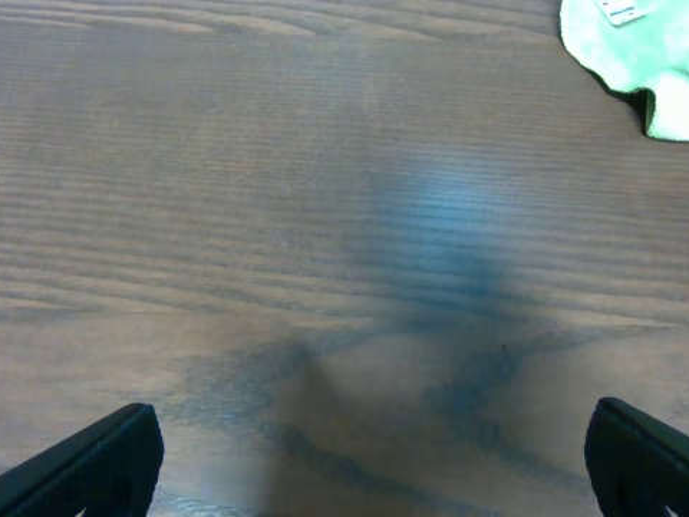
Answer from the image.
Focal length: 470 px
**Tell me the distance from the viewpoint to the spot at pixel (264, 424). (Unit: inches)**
Approx. 7.2 in

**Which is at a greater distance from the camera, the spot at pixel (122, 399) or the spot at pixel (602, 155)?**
The spot at pixel (602, 155)

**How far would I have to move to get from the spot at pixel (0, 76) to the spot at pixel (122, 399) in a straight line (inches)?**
Approx. 8.3 in

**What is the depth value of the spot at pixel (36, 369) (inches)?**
Approx. 7.7 in

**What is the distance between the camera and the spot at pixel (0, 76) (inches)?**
Approx. 10.8 in

